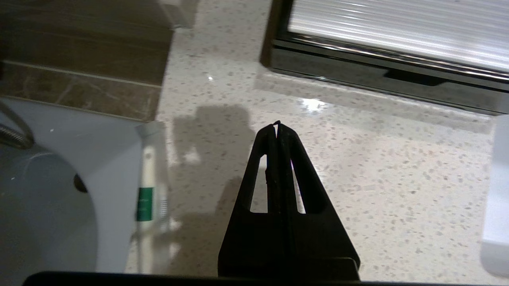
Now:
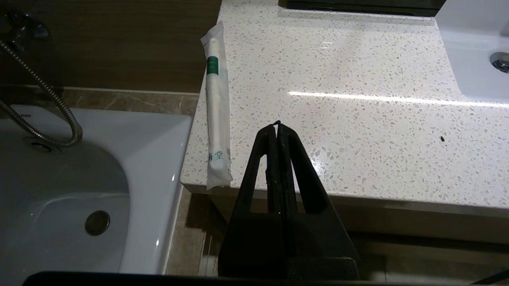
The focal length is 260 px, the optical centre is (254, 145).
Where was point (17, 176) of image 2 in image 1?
out of view
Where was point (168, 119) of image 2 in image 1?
[132, 128]
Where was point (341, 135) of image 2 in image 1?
out of view
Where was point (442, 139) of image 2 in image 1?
out of view
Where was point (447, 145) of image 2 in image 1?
out of view
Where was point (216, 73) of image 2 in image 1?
[148, 221]
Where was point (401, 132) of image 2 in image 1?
out of view
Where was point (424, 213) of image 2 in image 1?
out of view
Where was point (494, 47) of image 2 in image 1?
out of view
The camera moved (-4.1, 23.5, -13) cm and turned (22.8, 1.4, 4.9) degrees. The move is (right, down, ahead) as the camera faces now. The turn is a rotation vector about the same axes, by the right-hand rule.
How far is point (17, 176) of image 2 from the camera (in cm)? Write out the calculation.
Same point in image 1: out of view, so can't triangulate
Depth by eye ≈ 69.2 cm
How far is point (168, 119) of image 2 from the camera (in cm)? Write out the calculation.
Same point in image 1: (132, 128)
Lens distortion: small
Corrected for the turn = (132, 128) rotated by (-22.8, -1.4, -4.9) degrees = (119, 247)
Shift in y = 247 − 119 = 128 px
Pixels from centre = 247 − 145 = 102 px
Depth = (focal length × move down − pixels from centre × move ahead) ÷ shift = (260 × 23.5 − 102 × (-13)) ÷ 128 = (6110 − (-1326)) ÷ 128 = 7436 ÷ 128 = 58.1 cm
